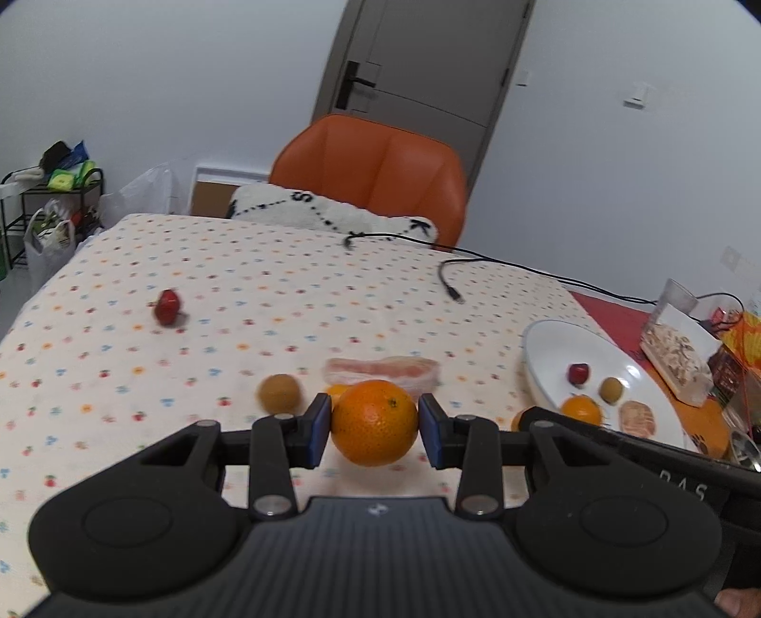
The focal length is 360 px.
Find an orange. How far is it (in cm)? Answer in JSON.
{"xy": [374, 421], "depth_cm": 12.9}
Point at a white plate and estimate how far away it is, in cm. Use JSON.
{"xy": [553, 344], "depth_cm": 33.3}
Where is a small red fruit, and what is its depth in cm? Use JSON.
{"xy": [167, 307], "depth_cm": 22.9}
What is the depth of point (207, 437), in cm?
8.3
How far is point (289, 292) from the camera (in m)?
0.326
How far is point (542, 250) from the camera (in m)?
1.240
